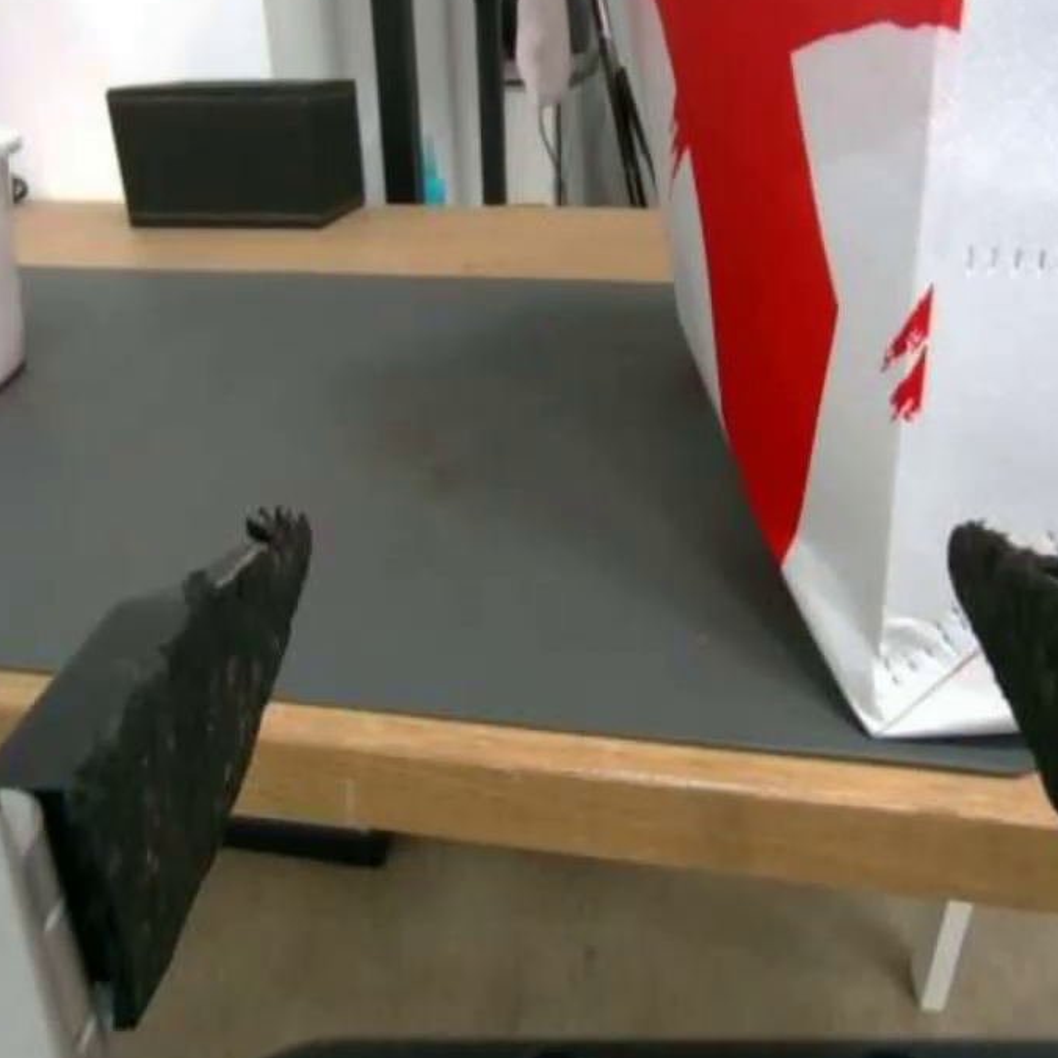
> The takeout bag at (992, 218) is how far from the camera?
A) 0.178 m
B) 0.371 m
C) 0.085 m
A) 0.178 m
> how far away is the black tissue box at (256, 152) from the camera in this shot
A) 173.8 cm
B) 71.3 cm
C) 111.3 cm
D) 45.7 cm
B) 71.3 cm
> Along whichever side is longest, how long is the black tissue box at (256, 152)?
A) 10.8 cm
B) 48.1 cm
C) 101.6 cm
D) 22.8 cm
D) 22.8 cm
